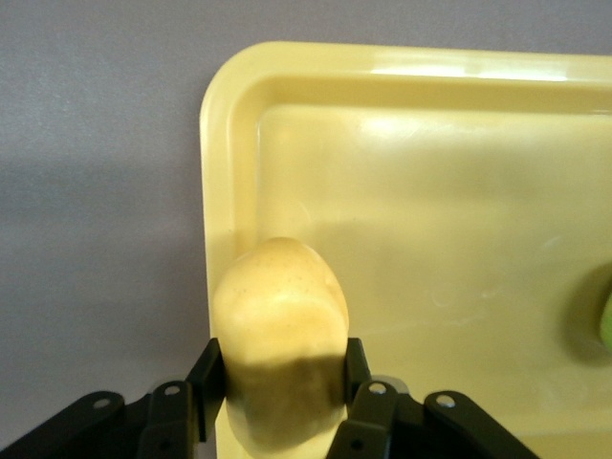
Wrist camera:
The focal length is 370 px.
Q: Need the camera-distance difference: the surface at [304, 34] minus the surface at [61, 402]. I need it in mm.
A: -32 millimeters
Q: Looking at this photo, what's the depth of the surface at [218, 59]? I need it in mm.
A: 190 millimeters
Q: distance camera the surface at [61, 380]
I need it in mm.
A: 219 millimeters
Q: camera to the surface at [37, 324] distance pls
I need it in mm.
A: 211 millimeters
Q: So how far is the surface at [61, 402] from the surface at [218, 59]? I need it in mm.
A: 220 millimeters
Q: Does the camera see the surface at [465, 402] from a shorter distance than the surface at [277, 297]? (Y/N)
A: Y
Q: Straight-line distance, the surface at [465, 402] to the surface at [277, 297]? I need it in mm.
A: 66 millimeters
